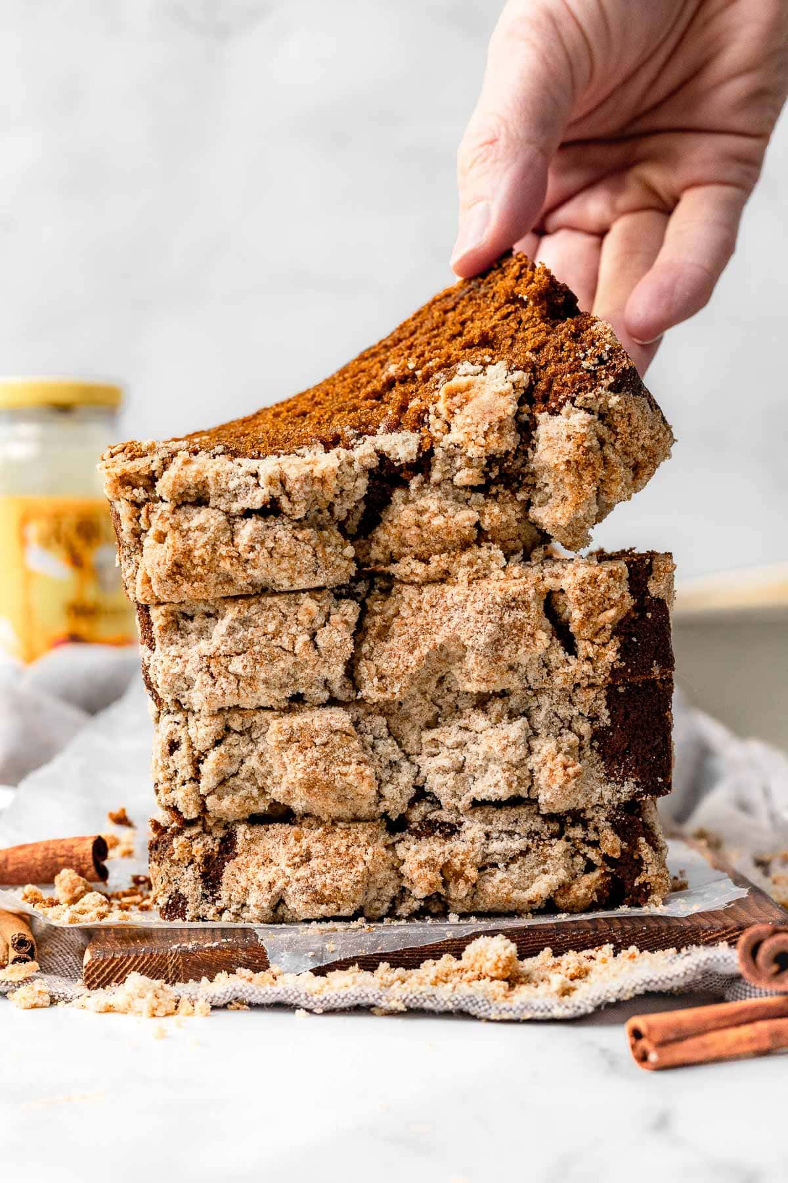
**Question:** what length is the top slice being lifted @ [404, 453]
(in cm) A rough figure will do. Leave out the unit.
**Answer:** 11

